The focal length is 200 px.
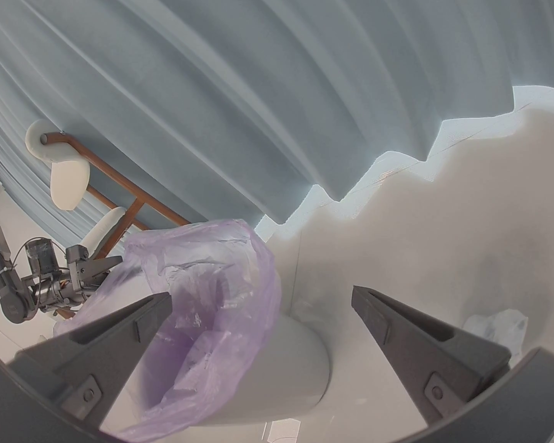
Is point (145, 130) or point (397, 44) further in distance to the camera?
point (145, 130)

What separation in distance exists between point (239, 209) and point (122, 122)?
17.50 inches

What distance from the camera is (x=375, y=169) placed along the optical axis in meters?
0.43

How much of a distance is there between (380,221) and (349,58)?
304 millimetres

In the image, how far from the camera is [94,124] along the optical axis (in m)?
0.39

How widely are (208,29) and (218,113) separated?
19.2 centimetres

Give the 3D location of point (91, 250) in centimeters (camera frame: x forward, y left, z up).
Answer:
(36.7, 44.9, -8.5)

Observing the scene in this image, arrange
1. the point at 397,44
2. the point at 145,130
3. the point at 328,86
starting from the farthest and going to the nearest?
the point at 145,130, the point at 328,86, the point at 397,44

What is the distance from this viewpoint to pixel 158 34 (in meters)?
0.28

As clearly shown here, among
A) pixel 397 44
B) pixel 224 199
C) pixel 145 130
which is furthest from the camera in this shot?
pixel 224 199

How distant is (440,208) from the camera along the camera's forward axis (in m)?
0.28

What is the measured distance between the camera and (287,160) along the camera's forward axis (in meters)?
0.52

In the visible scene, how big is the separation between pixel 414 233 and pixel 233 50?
43.6 centimetres

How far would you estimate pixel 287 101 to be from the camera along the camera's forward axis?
0.33 metres

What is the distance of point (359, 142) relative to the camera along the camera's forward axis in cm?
41.8

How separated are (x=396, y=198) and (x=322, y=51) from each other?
0.31 m

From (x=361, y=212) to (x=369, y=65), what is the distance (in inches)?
11.35

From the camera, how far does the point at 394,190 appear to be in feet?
1.19

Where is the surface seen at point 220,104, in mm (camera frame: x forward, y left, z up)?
(400, 129, 269)

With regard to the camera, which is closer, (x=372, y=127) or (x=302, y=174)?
(x=372, y=127)

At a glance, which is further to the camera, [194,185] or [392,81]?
[194,185]

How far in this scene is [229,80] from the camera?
301mm

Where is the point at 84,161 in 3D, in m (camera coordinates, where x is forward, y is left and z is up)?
(0.432, 0.594, 0.169)
